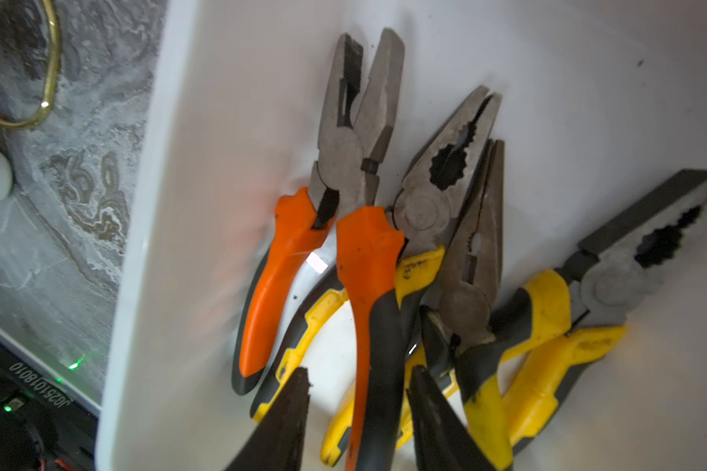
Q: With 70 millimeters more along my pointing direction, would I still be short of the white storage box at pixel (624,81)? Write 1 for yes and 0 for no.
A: 0
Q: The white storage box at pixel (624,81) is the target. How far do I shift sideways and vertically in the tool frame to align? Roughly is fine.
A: Move 9 centimeters to the right and 9 centimeters up.
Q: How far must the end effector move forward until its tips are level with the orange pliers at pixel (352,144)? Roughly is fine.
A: Something like 3 centimeters.
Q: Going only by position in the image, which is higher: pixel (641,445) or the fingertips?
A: In the image, the fingertips appear higher than pixel (641,445).
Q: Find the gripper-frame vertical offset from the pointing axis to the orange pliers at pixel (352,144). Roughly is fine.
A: The gripper's vertical error to the orange pliers at pixel (352,144), expressed in its own frame, is 7 centimeters up.
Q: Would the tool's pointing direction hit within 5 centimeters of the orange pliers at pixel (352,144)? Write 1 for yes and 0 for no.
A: 0
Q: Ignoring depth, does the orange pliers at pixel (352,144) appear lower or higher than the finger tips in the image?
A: In the image, the orange pliers at pixel (352,144) appears higher than the finger tips.
